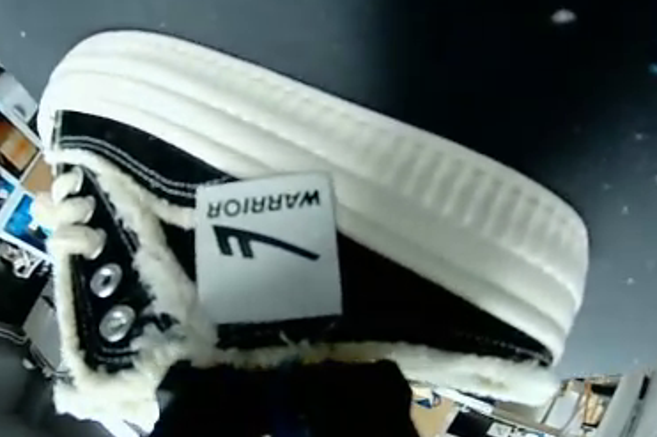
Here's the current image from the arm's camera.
Swinging the camera right or left: which one points it more away from the ribbed white sole near x=438, y=207?
a: left
b: right
Answer: a
If this photo were flipped top-to-bottom, which side of the small white tag near x=268, y=268 would the ribbed white sole near x=438, y=207 be on: left or right?
a: left
b: right
Answer: b
Is this statement false or true: the shoe near x=461, y=259 is not to the left of the small white tag near x=268, y=268?
a: true
b: false
Answer: a
